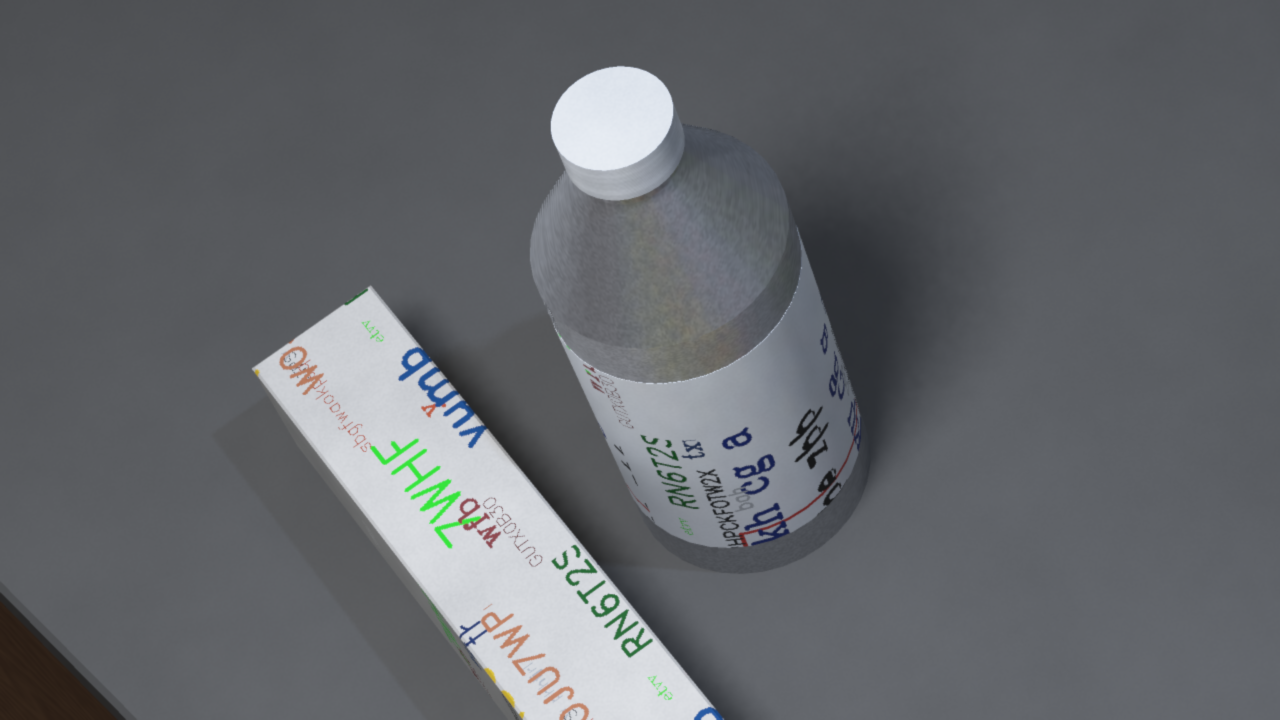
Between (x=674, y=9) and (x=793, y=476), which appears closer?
(x=793, y=476)

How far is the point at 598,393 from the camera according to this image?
0.988m

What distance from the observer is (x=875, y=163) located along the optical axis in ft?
3.644

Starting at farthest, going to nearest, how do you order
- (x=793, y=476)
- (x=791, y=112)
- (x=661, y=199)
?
(x=791, y=112) > (x=793, y=476) > (x=661, y=199)

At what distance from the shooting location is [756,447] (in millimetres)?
998

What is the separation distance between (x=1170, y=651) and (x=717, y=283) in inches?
6.47

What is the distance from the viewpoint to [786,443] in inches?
39.53

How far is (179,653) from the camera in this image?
1077mm

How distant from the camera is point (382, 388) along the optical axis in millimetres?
1054

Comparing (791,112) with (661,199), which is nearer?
(661,199)

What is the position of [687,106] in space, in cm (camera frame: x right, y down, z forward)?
(1.4, -7.4, 113.6)

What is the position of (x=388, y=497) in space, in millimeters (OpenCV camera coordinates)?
(-67, 37, 1035)

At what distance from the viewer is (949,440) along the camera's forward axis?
41.64 inches

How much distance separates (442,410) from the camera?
1046 millimetres

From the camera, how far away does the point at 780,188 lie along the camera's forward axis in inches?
38.09

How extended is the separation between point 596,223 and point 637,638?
0.388 ft

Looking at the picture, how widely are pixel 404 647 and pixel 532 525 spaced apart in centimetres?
6.5

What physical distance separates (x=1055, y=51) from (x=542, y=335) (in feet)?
0.554

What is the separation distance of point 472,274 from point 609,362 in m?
0.165

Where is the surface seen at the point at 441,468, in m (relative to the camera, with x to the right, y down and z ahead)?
(-0.053, 0.029, 1.036)

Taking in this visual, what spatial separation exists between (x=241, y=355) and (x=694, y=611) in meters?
0.167

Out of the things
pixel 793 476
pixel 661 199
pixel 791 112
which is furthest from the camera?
pixel 791 112
